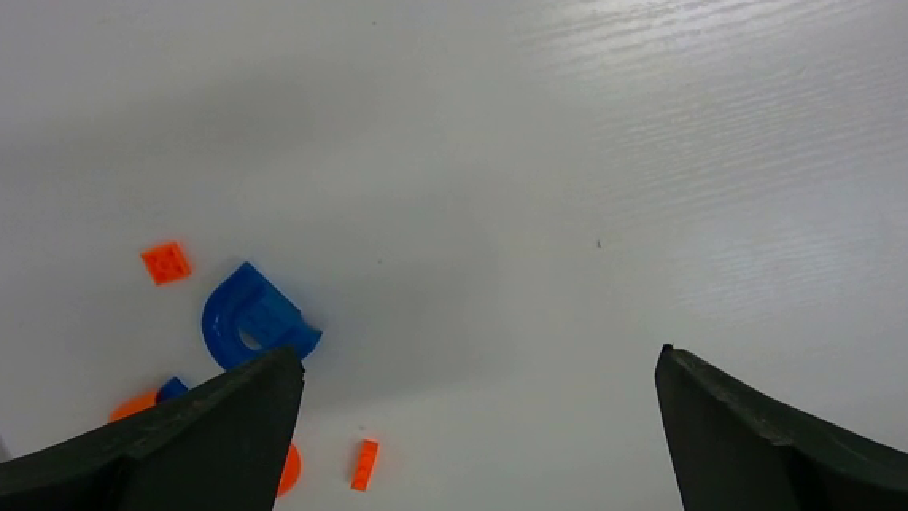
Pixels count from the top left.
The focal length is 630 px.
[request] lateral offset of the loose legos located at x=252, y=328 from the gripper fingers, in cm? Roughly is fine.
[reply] left: 10 cm
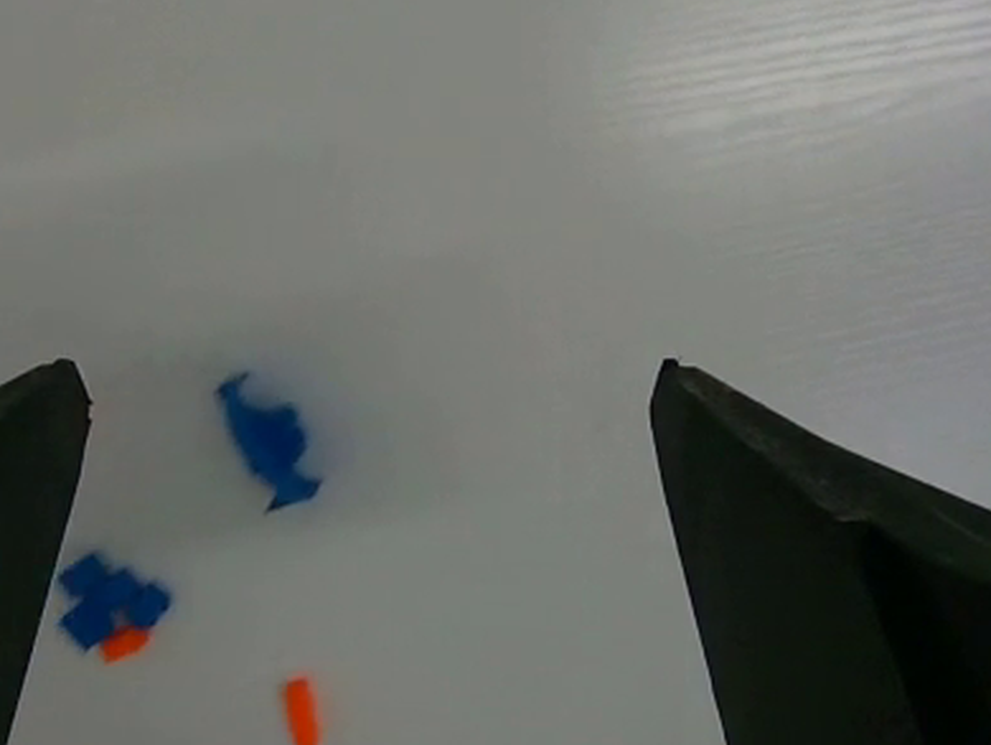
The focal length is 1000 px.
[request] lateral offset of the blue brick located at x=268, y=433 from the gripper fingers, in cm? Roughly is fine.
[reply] left: 4 cm
